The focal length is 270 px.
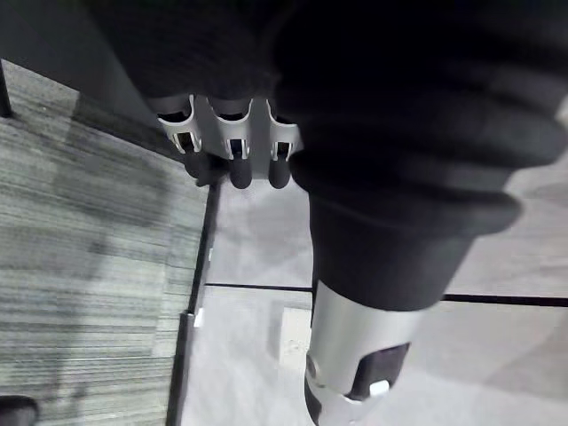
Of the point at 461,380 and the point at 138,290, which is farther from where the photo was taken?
the point at 138,290

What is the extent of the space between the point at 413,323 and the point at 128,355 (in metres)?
0.69

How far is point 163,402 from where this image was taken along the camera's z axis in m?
0.61

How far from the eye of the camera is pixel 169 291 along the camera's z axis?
650 millimetres

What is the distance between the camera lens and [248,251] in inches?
22.42

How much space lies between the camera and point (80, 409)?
50.2 cm

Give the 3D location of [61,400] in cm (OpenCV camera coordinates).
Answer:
(-42.5, 33.4, 48.3)

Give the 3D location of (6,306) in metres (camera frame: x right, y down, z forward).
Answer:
(-0.490, 0.148, 0.448)

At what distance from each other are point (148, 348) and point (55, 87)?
0.59 m

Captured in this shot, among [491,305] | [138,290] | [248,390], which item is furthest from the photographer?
[138,290]

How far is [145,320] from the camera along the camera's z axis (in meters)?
0.60

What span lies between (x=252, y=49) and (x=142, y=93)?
0.05 metres

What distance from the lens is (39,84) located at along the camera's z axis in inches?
20.28

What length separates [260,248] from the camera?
1.762ft

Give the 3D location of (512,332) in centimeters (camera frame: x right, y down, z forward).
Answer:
(18.3, 9.2, 21.8)

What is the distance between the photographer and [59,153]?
1.733 feet

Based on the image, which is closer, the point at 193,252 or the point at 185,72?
the point at 185,72

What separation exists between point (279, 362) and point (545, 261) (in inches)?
14.28

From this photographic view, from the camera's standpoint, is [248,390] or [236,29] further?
[248,390]

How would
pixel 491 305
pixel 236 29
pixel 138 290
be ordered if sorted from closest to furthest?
pixel 236 29 < pixel 491 305 < pixel 138 290

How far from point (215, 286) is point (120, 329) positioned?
211 millimetres

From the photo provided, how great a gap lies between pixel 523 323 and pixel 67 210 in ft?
2.34

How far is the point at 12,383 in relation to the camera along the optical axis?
437mm
